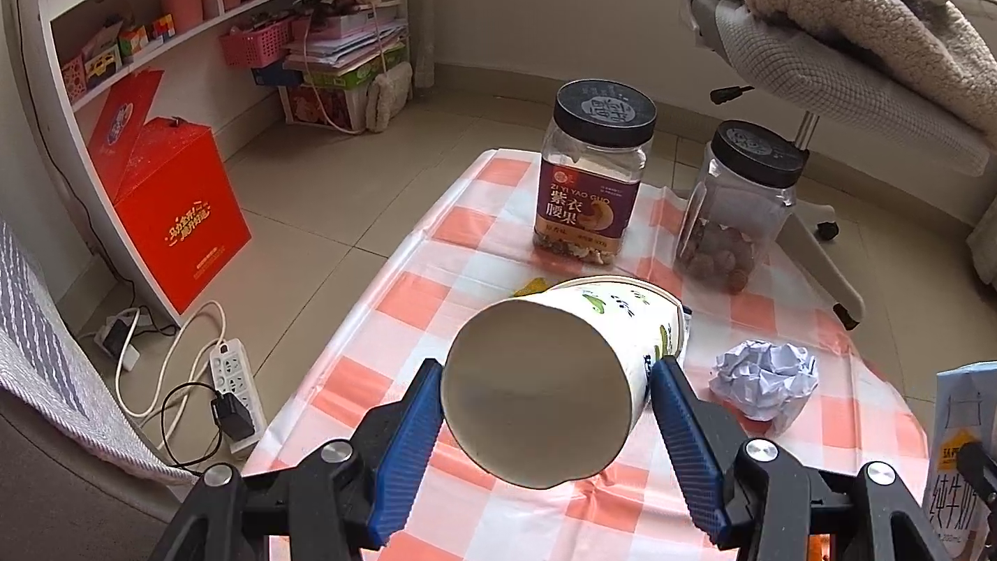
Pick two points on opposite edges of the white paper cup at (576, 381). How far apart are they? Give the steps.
True size ≈ 5.0 cm
Edge pixels: (472, 317), (636, 418)
Apparent size = √((636 - 472)² + (418 - 317)²) = 193 px
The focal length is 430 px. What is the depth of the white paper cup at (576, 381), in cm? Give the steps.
Depth = focal length × true size / apparent size = 430 × 5.0 / 193 = 11.1 cm
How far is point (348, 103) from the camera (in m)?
1.045
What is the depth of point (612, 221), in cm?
40.4
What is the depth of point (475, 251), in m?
0.452
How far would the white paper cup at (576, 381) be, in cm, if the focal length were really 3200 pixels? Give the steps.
Depth = focal length × true size / apparent size = 3200 × 5.0 / 193 = 82.9 cm
